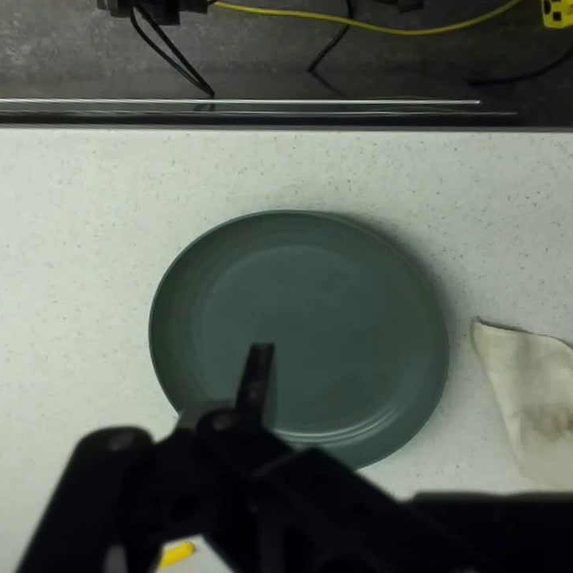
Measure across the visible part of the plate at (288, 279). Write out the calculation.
Real size ~ 25.3 cm
Opposite edges: (160, 282), (445, 373)
Size in the image = sqrt((445 - 160)**2 + (373 - 282)**2) = 299 px
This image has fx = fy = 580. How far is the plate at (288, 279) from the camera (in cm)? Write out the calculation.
Depth = focal length * real size / size in the image = 580 * 25.3 / 299 = 49.1 cm
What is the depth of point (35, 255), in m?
0.525
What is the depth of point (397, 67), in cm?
115.2
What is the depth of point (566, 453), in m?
0.531
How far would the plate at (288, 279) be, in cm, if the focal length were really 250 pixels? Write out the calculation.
Depth = focal length * real size / size in the image = 250 * 25.3 / 299 = 21.2 cm
